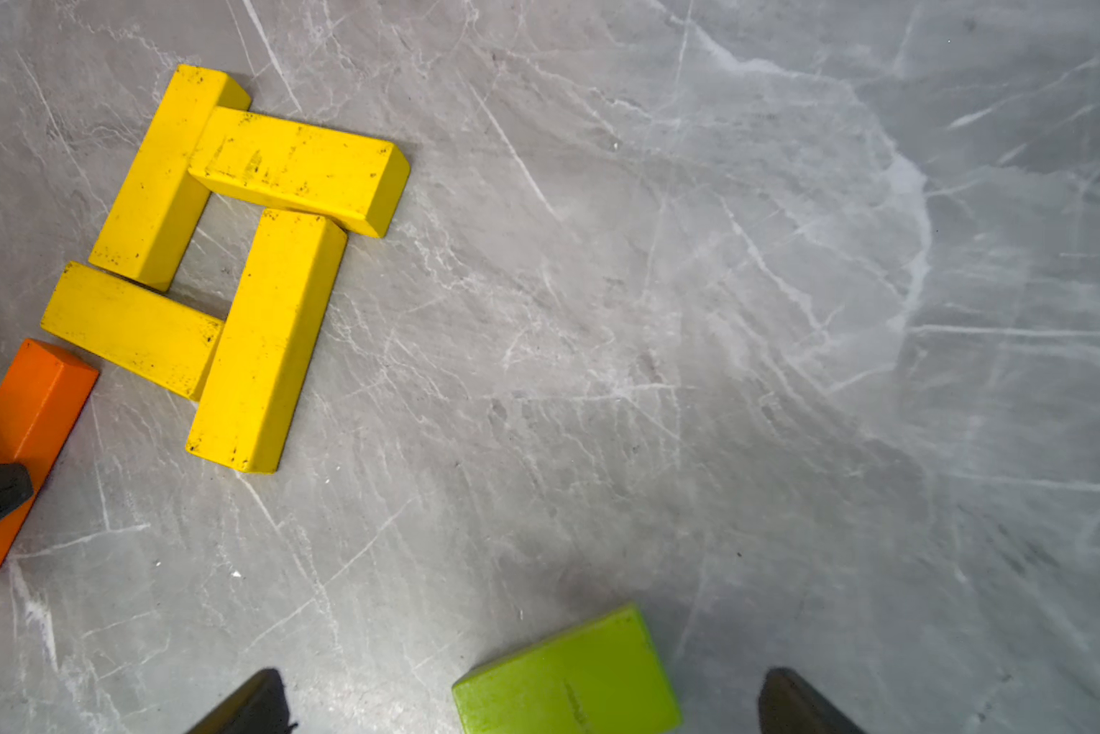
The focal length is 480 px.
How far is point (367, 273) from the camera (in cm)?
18.7
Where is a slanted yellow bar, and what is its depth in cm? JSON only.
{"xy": [261, 359], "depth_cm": 17.4}
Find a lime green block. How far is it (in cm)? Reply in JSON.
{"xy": [572, 697], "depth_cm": 13.2}
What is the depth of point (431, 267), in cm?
18.1
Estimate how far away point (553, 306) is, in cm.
16.6
